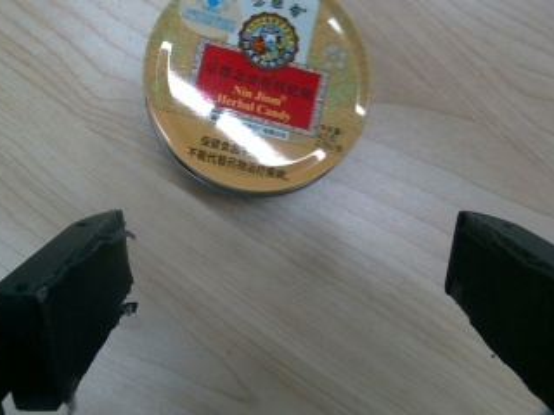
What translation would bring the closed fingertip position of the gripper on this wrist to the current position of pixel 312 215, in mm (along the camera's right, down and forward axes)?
(10, -4, 25)

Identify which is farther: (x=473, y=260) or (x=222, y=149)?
(x=222, y=149)

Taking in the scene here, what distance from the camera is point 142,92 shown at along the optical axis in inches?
5.08

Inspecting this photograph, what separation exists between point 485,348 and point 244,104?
0.129 metres

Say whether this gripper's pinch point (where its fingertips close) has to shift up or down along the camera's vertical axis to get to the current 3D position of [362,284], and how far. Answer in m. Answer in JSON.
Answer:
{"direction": "down", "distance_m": 0.022}

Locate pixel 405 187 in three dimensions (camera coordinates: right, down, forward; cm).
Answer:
(4.8, -0.8, 14.4)

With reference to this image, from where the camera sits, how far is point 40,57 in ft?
0.406

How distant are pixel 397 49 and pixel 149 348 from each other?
0.142 metres

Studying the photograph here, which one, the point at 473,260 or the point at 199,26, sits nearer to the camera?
the point at 473,260

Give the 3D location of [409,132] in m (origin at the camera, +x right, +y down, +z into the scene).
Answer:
(0.050, -0.029, 0.145)

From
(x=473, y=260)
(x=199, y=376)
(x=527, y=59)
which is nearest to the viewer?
(x=473, y=260)

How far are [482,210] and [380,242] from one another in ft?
0.142

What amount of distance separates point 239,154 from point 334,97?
0.112 ft

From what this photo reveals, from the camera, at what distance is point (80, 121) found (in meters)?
0.125

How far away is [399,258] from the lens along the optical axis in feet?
0.469

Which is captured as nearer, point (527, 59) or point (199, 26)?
point (199, 26)

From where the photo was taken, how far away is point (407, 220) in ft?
0.472

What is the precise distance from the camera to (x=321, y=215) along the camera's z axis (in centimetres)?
13.9

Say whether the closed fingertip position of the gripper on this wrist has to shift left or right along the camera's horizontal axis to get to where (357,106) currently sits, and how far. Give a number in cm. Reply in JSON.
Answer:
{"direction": "right", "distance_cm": 2.2}

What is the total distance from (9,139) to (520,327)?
0.152 metres

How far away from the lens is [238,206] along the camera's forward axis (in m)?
0.134

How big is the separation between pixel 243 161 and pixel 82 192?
0.059 m

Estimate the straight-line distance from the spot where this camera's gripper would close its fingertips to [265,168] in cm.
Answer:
1.9

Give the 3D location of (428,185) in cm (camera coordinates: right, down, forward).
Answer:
(5.7, -0.8, 14.6)

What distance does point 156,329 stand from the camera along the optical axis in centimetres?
12.8

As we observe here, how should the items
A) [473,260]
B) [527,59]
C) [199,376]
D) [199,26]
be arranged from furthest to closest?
[527,59] > [199,376] > [199,26] > [473,260]

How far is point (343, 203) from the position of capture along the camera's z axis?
0.459ft
